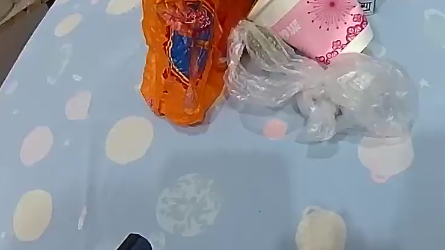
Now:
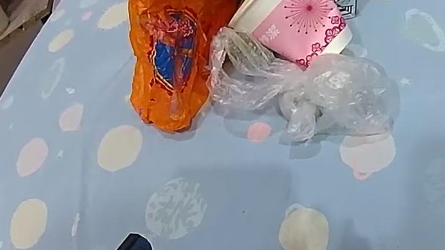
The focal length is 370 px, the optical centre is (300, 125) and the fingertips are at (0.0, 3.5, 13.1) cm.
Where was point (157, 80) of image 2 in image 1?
[172, 72]
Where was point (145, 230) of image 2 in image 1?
[153, 228]
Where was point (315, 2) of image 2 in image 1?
out of view
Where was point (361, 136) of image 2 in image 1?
[379, 137]
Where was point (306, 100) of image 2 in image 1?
[326, 98]
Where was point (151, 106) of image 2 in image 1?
[164, 98]
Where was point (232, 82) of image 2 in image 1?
[250, 77]
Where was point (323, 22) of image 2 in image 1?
[345, 19]
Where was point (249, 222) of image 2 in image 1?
[265, 221]
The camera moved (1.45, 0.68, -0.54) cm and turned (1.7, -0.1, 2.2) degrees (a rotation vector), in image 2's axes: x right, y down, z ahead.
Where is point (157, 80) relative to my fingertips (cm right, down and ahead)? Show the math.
Match in image 1: (172, 72)
Lens distortion: too large to triangulate
Depth ≈ 26.7 cm
Right of the camera ≈ -11.0 cm
Down from the camera ≈ -3.4 cm
From the fingertips = (right, down, depth) − fingertips = (-11.0, -3.4, 26.7) − (0.0, 3.5, 13.1) = (-11.0, -6.9, 13.6) cm
Between the fingers? no
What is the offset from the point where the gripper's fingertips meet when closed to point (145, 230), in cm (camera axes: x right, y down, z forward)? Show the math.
Match in image 1: (153, 228)
Lens distortion: too large to triangulate
Depth ≈ 25.2 cm
Right of the camera ≈ -11.7 cm
Down from the camera ≈ 7.9 cm
From the fingertips = (right, down, depth) − fingertips = (-11.7, 7.9, 25.2) − (0.0, 3.5, 13.1) = (-11.7, 4.4, 12.1) cm
Between the fingers? no
